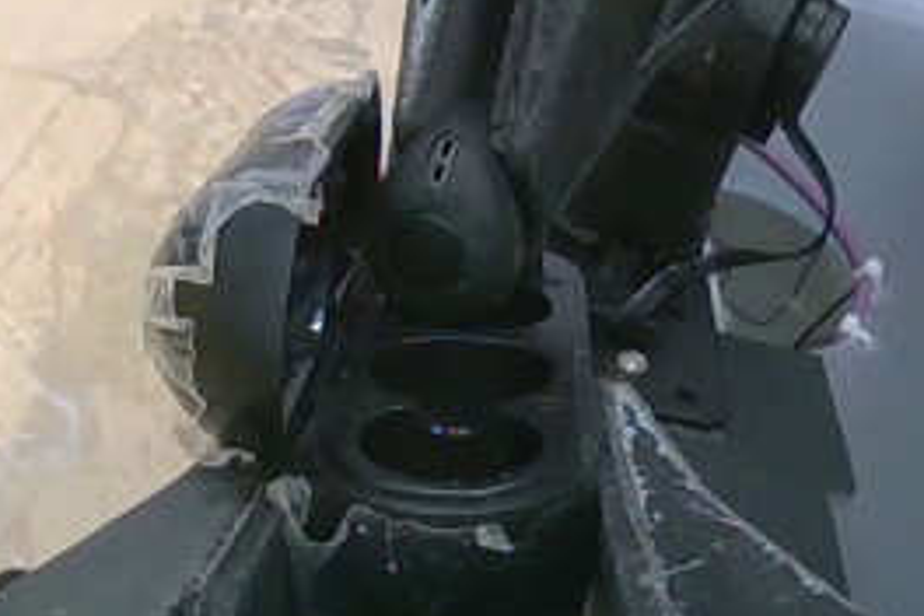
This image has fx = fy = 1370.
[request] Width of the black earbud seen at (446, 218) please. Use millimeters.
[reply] It's about 16 mm across.
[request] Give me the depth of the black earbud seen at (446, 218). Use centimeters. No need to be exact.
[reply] 13 cm.
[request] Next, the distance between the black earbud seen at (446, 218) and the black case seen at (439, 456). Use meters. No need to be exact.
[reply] 0.03 m
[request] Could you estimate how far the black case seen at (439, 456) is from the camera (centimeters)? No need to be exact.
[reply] I'd say 11 cm.
